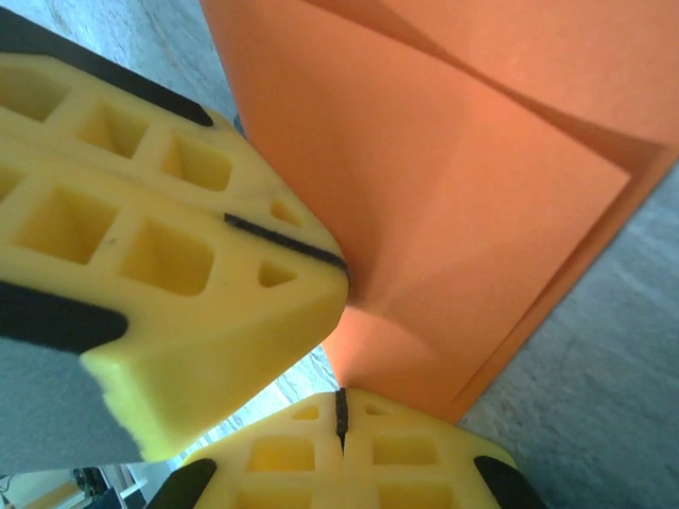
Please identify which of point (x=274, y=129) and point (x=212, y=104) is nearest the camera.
When point (x=274, y=129) and point (x=212, y=104) are compared by distance to the camera, the closer is point (x=274, y=129).
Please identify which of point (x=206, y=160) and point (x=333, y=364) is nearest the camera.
When point (x=206, y=160) and point (x=333, y=364) are compared by distance to the camera, the closer is point (x=206, y=160).
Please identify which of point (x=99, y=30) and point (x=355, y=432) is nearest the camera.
When point (x=99, y=30) and point (x=355, y=432) are compared by distance to the camera, the closer is point (x=355, y=432).
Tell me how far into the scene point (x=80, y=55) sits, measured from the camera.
Seen from the camera, point (x=80, y=55) lies at a depth of 6.5 centimetres.
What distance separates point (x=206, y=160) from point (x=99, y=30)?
A string stretched from point (x=206, y=160) to point (x=99, y=30) would measure 10.1 centimetres.
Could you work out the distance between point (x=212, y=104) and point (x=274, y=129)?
From point (x=212, y=104) to point (x=274, y=129) it is 3.2 centimetres.
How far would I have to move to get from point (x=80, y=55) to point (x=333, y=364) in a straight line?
The Euclidean distance from point (x=80, y=55) to point (x=333, y=364) measures 7.3 centimetres.
